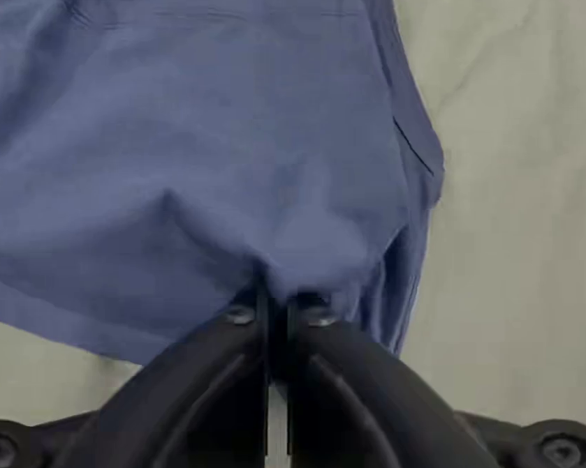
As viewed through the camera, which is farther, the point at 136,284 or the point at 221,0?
the point at 221,0

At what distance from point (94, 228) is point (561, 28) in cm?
30.7

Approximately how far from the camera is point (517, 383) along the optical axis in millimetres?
134

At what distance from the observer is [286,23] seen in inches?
6.65

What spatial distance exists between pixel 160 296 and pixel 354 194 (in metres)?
0.074

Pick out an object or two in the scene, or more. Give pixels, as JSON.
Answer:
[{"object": "cloth", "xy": [275, 289]}]

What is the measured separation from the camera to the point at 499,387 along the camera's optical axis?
13.4 centimetres

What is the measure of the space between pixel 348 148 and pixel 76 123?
0.109 meters

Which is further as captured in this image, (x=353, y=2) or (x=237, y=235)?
(x=353, y=2)

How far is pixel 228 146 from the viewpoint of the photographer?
145 millimetres

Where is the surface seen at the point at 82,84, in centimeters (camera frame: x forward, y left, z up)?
(14.9, 9.3, 6.1)

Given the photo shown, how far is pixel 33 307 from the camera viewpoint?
12.2 centimetres

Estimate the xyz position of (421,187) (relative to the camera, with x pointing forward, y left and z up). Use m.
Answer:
(0.151, -0.050, 0.016)

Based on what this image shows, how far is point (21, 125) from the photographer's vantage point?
139 millimetres

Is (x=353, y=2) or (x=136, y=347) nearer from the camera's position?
(x=136, y=347)

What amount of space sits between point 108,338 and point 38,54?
13.2 cm

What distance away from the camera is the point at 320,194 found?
137 millimetres

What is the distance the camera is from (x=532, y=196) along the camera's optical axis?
0.536 ft
